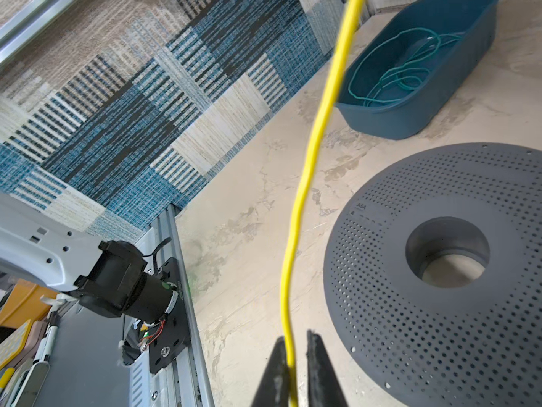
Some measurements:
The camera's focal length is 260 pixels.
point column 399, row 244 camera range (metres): 0.201
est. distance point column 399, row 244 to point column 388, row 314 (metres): 0.053
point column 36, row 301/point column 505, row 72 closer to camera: point column 505, row 72
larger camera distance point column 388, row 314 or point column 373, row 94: point column 373, row 94
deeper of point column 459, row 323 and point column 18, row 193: point column 18, row 193
